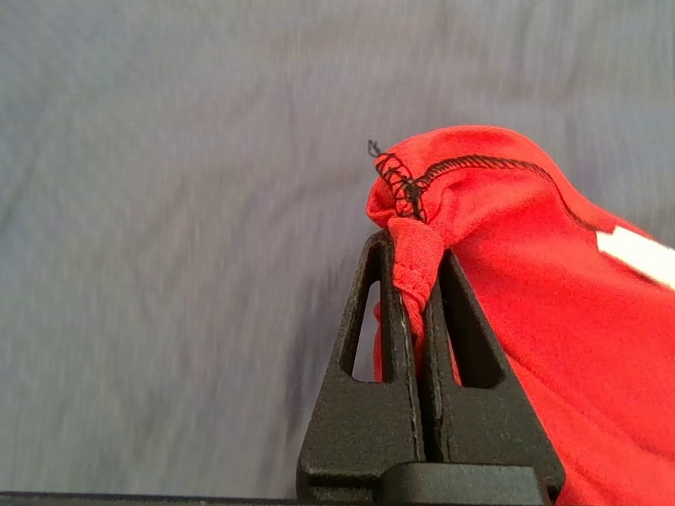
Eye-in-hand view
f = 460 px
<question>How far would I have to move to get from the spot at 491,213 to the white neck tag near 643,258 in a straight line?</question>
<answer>2.4 inches</answer>
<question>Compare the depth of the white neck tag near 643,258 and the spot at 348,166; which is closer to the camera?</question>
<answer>The white neck tag near 643,258</answer>
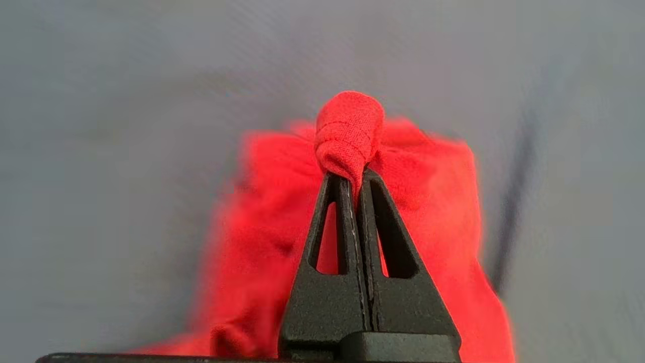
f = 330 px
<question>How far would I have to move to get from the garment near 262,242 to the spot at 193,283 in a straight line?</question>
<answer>2.1 inches</answer>
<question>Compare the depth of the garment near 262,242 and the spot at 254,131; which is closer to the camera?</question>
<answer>The garment near 262,242</answer>
